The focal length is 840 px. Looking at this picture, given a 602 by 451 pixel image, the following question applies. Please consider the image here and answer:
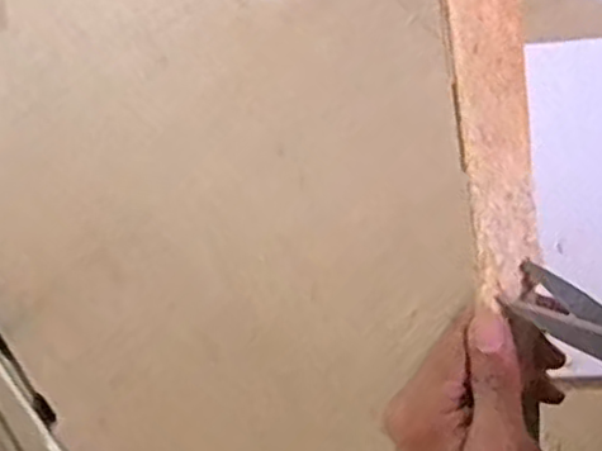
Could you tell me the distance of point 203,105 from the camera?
3.078 ft

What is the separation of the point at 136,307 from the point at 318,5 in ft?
1.182

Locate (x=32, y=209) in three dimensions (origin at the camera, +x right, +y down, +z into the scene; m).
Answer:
(-0.261, -0.017, 0.972)

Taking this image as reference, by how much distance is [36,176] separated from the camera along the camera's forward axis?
984mm

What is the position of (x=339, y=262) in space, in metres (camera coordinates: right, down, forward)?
(0.042, 0.036, 0.833)

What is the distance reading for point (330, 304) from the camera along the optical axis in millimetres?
827

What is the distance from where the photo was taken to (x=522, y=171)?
36.5 cm

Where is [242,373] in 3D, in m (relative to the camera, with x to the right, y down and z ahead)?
(-0.047, 0.139, 0.832)

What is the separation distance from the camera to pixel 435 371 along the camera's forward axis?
38.0 cm

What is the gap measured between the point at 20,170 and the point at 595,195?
0.607 m

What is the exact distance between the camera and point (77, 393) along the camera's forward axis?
2.909 ft

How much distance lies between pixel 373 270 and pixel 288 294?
0.279 feet

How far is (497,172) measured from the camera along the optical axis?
352 mm

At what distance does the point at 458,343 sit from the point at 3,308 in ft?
2.180

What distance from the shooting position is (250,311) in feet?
2.786

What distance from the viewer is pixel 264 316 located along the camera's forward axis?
2.764ft

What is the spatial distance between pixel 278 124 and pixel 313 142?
0.047 metres

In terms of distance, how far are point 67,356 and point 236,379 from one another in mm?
175
